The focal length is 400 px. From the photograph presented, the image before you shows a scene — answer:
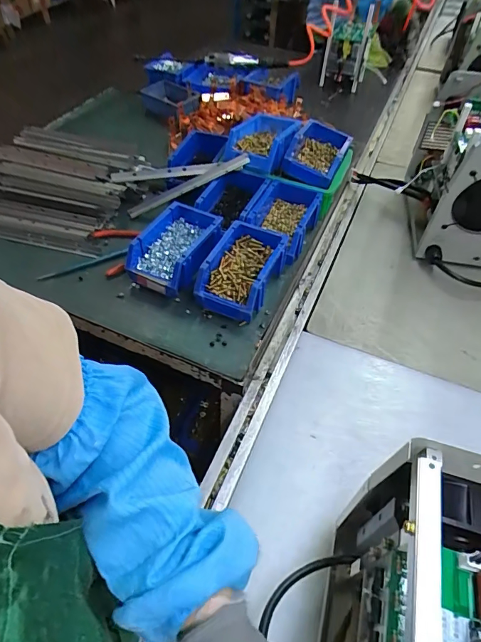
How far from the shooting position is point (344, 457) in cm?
52.9

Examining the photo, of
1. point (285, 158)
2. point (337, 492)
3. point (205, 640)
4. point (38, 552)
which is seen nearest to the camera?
point (38, 552)

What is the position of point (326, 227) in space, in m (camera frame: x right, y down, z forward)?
(0.176, -0.192, 0.826)

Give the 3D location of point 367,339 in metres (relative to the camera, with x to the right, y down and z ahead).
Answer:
(0.206, 0.031, 0.653)

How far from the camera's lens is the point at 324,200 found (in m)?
0.76

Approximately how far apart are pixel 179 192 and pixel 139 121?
48.6 centimetres

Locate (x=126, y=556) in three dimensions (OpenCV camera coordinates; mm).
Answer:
(-81, 167, 286)

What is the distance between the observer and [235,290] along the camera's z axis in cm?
64.1

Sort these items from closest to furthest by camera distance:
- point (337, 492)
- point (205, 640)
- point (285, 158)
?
point (205, 640) < point (337, 492) < point (285, 158)

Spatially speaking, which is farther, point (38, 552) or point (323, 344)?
point (323, 344)

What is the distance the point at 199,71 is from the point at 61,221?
77.5 centimetres

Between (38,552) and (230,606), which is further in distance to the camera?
(230,606)

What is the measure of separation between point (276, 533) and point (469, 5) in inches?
56.73

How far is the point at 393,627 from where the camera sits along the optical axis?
0.26 m

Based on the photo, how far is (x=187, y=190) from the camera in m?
0.83

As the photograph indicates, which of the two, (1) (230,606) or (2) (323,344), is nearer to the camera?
(1) (230,606)

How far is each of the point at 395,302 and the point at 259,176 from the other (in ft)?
1.17

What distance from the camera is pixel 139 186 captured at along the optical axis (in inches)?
32.14

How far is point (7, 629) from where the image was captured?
0.18 meters

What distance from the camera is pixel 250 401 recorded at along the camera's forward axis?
22.88 inches

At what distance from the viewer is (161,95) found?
113.5cm

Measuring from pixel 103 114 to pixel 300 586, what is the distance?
4.210 ft

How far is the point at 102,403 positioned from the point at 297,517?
1.012 feet
